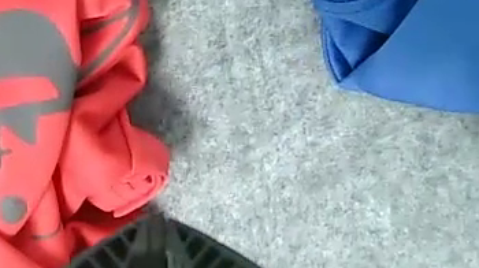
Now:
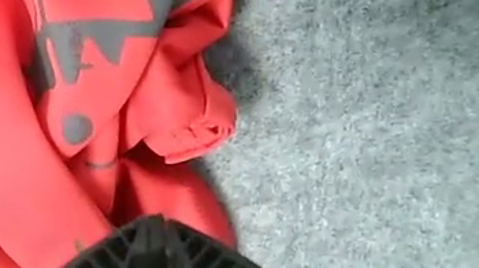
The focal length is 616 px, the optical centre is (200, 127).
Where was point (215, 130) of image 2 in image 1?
[149, 179]
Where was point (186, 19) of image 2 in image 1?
[101, 82]
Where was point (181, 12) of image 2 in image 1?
[90, 80]
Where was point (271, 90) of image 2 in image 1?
[202, 127]
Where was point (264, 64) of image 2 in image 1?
[191, 104]
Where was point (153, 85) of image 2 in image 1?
[77, 153]
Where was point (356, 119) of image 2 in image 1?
[286, 138]
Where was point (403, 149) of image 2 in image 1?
[336, 158]
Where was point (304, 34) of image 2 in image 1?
[220, 69]
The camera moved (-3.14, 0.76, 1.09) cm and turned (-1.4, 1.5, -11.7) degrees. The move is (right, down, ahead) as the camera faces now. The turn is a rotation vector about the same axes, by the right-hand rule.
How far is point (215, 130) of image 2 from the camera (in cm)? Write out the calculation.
Match in image 1: (149, 179)
Lens distortion: small
With the camera's turn undone = (149, 179) rotated by (1.4, -1.5, 11.7) degrees = (125, 151)
Shift in x = 125 - 215 = -90 px
Pixels from centre = 125 - 200 = -75 px
Depth = (focal length × move right - pixels from centre × move ahead) / shift = (616 × (-3.14) - (-75) × 1.09) / (-90) = (-1934.24 - (-81.75)) / (-90) = -1852.49 / (-90) = 20.6 cm
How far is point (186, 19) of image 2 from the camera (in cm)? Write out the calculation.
Match in image 1: (101, 82)
Lens distortion: small
With the camera's turn undone = (101, 82) rotated by (1.4, -1.5, 11.7) degrees = (97, 46)
Shift in x = 97 - 186 = -89 px
Pixels from centre = 97 - 200 = -103 px
Depth = (focal length × move right - pixels from centre × move ahead) / shift = (616 × (-3.14) - (-103) × 1.09) / (-89) = (-1934.24 - (-112.27)) / (-89) = -1821.97 / (-89) = 20.5 cm
